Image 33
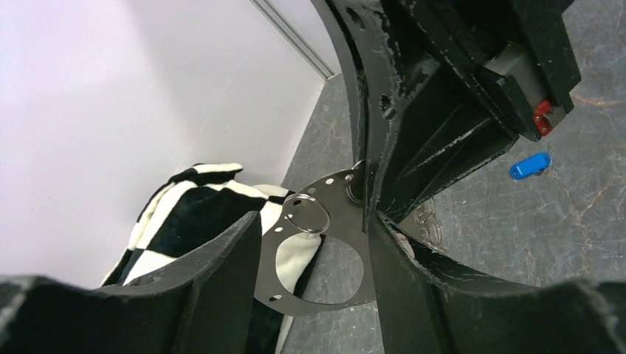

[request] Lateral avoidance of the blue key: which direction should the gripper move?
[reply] left
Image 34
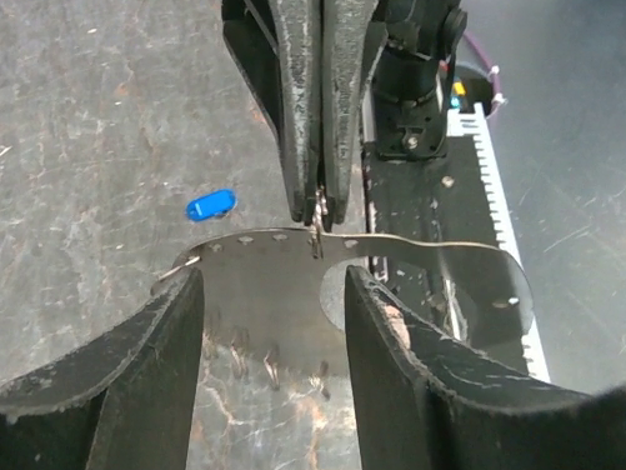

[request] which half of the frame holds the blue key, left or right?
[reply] left
